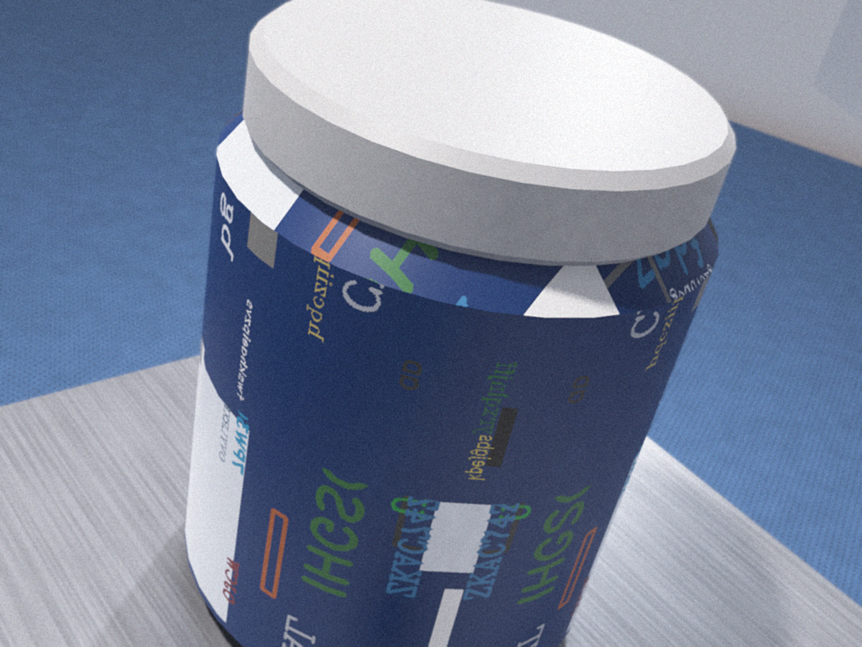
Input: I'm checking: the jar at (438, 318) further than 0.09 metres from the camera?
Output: Yes.
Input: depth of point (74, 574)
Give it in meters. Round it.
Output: 0.2
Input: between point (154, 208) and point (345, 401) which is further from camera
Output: point (154, 208)
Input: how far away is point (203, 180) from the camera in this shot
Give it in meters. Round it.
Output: 3.2
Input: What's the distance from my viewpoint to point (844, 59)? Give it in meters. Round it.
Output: 5.2
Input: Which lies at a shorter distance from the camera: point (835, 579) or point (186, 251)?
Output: point (835, 579)
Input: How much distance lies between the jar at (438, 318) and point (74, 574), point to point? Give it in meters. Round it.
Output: 0.1
